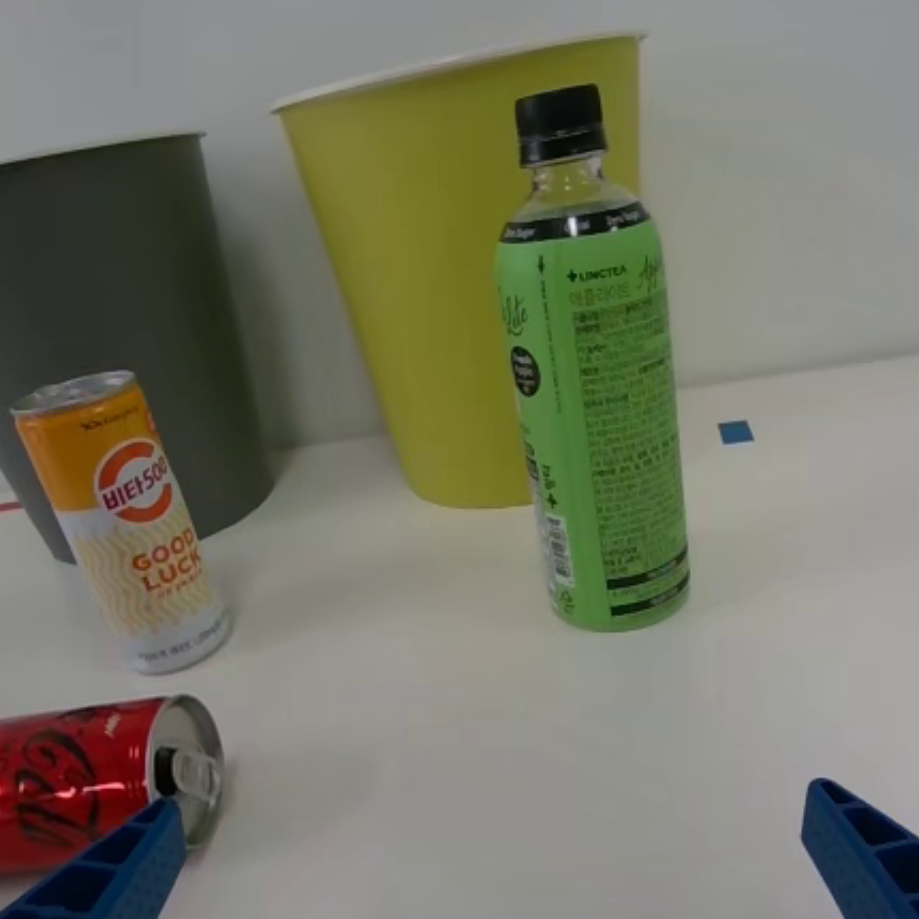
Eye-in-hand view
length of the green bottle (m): 0.21
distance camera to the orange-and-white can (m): 0.36
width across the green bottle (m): 0.06
